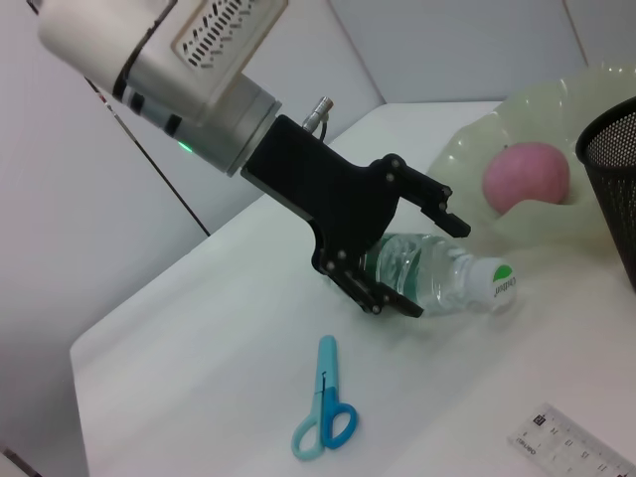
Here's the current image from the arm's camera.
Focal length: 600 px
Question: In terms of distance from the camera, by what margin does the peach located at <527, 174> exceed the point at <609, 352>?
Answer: About 0.114 m

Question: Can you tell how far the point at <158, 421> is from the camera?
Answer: About 0.550 m

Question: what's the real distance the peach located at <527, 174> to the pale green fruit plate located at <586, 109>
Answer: About 0.122 m

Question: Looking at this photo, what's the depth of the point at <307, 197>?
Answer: About 0.387 m

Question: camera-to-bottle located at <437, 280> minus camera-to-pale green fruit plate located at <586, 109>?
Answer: About -0.106 m

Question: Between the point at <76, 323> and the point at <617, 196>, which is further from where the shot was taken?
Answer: The point at <76, 323>

